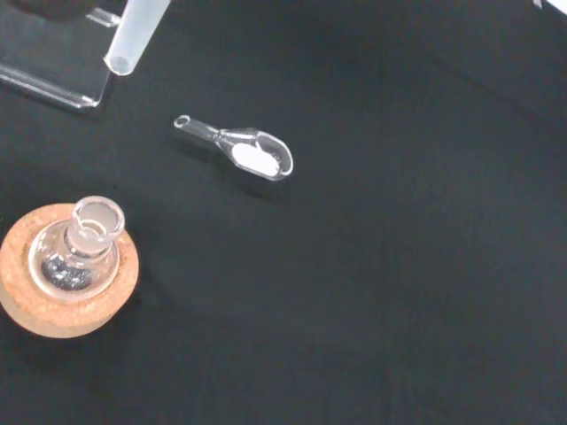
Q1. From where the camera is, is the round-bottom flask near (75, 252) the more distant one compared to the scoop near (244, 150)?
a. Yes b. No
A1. b

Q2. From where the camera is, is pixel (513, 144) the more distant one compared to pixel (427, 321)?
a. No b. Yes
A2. b

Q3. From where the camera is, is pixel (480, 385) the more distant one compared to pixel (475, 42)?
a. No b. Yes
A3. a

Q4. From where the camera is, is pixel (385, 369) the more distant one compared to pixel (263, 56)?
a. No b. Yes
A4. a

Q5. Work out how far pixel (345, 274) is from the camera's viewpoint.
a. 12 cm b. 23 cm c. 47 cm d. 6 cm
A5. c

